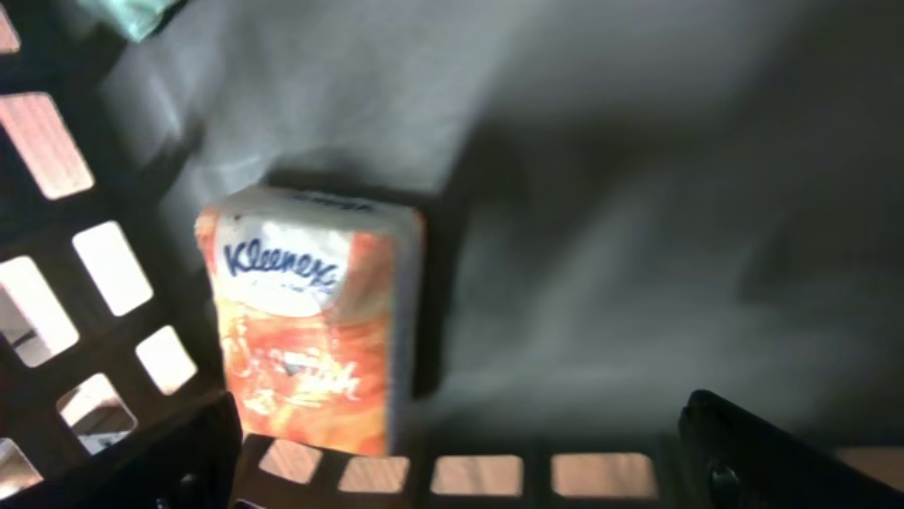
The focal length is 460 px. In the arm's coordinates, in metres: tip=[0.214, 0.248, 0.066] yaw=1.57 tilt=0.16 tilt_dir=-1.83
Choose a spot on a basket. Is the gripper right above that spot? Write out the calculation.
Basket: at (637, 212)
Going straight down, the gripper lands at: (476, 307)
Gap right in the picture ≈ 0.042 m
Gap up in the picture ≈ 0.032 m
Picture right, in the arm's axes = (cos(yaw), sin(yaw)) = (cos(1.57), sin(1.57)) = (0.001, 1.000)
Picture up, in the arm's axes = (-sin(yaw), cos(yaw)) = (-1.000, 0.001)
Move = gap right × picture right + gap up × picture up = 0.042 × (0.001, 1.000) + 0.032 × (-1.000, 0.001) = (-0.032, 0.042) m
Goal = tip + move = (0.214, 0.248) + (-0.032, 0.042) = (0.182, 0.290) m
Distance to move = √((-0.032)² + 0.042²) = 0.053 m
Lined up (within 0.02 m)? 0.053 ≥ 0.02, so no
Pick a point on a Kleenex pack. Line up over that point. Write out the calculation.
Kleenex pack: at (314, 318)
Going straight down, the gripper lands at: (476, 307)
Gap right in the picture ≈ -0.038 m
Gap up in the picture ≈ 0.007 m (as if seen from straight overhead; perspective puts the point's pixel below the landing spot)
Picture right, in the arm's axes = (cos(yaw), sin(yaw)) = (cos(1.57), sin(1.57)) = (0.001, 1.000)
Picture up, in the arm's axes = (-sin(yaw), cos(yaw)) = (-1.000, 0.001)
Move = gap right × picture right + gap up × picture up = -0.038 × (0.001, 1.000) + 0.007 × (-1.000, 0.001) = (-0.007, -0.038) m
Goal = tip + move = (0.214, 0.248) + (-0.007, -0.038) = (0.207, 0.210) m
Distance to move = √((-0.007)² + (-0.038)²) = 0.039 m
Lined up before the move (within 0.02 m)? 0.039 ≥ 0.02, so no
